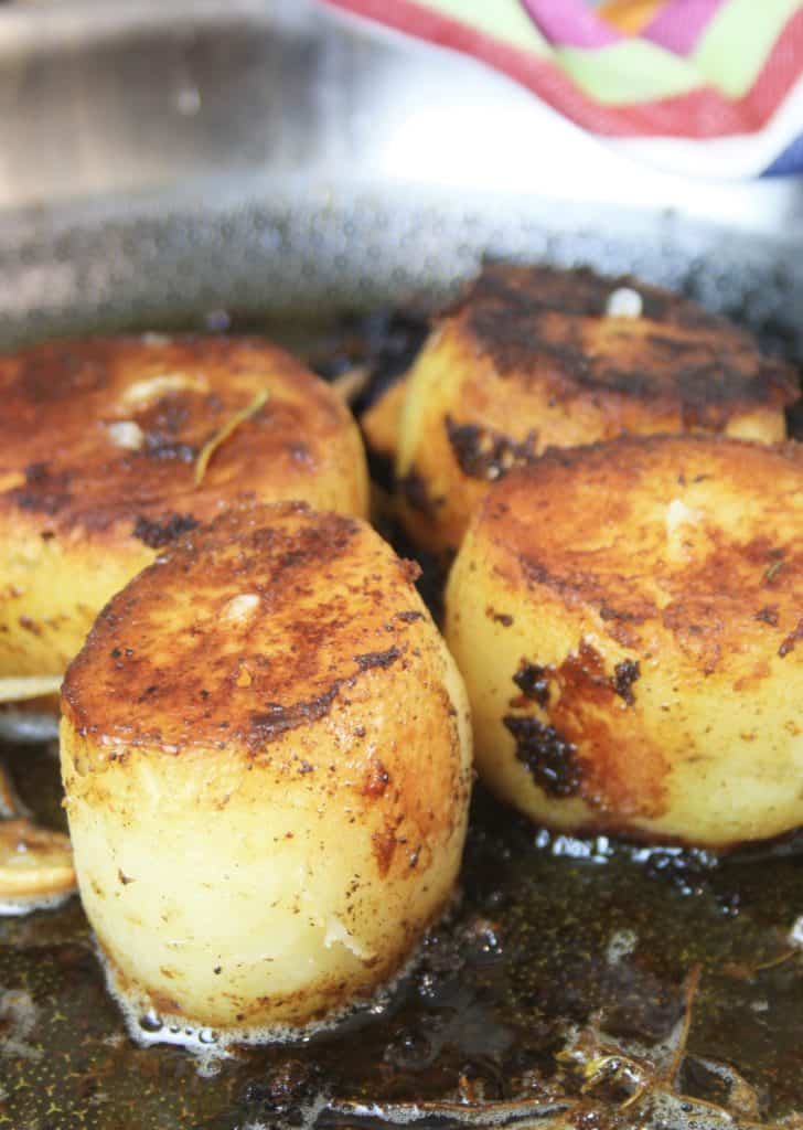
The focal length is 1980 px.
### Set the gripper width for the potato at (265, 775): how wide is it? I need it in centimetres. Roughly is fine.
~5 centimetres.

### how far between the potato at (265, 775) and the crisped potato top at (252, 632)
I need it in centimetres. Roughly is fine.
~2 centimetres.

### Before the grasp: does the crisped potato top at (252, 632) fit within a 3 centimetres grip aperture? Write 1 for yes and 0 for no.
0

